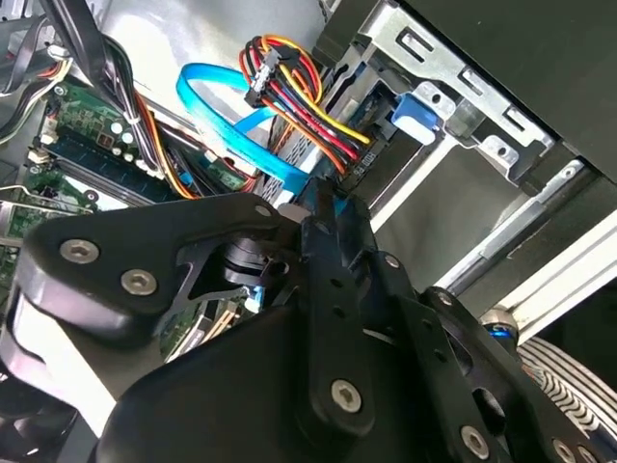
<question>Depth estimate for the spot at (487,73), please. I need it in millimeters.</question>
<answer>~121 millimeters</answer>
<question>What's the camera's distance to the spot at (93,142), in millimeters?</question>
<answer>~284 millimeters</answer>
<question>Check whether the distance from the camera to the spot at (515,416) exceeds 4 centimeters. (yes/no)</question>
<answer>yes</answer>
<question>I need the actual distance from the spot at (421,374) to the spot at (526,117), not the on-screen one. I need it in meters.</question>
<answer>~0.100 meters</answer>
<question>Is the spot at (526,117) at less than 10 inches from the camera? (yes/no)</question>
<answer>yes</answer>
